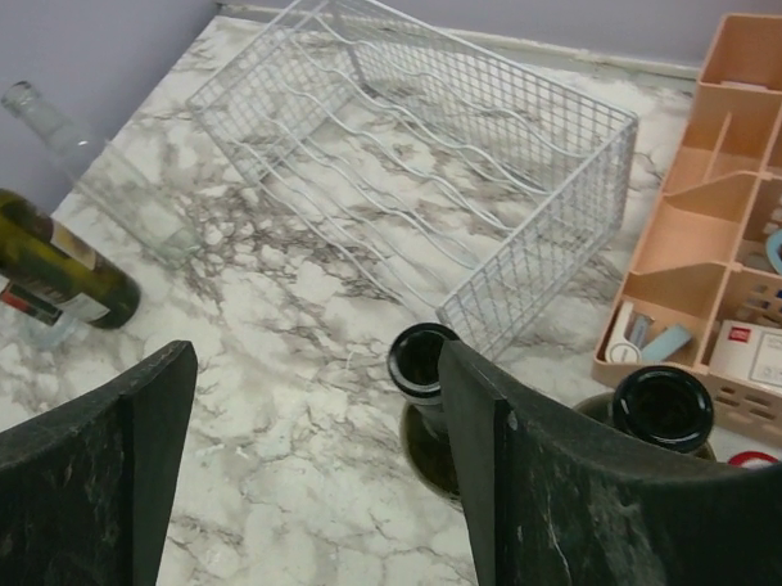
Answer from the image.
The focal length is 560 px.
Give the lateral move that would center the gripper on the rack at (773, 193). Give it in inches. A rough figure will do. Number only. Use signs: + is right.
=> 13
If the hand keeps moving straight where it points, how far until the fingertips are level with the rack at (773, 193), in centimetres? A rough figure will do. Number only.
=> 23
